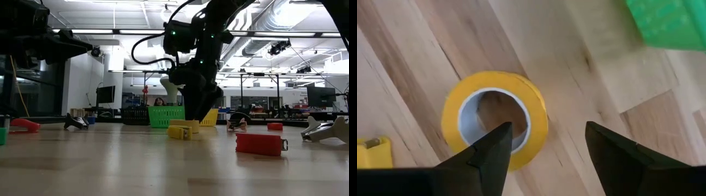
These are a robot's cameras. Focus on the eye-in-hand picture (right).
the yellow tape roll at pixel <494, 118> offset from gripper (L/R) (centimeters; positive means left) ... 3.9
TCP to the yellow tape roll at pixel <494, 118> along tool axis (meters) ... 0.017
